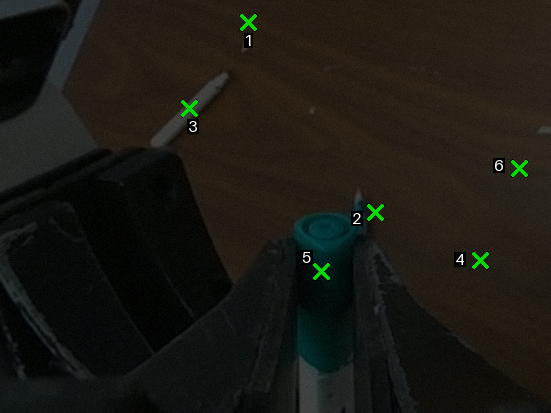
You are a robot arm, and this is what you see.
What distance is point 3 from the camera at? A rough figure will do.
around 514 millimetres

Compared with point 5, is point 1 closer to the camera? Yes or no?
no

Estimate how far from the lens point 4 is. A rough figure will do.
around 339 millimetres

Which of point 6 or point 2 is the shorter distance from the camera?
point 6

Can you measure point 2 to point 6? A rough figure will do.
around 83 millimetres

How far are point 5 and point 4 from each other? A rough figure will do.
around 217 millimetres

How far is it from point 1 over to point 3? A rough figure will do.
around 71 millimetres

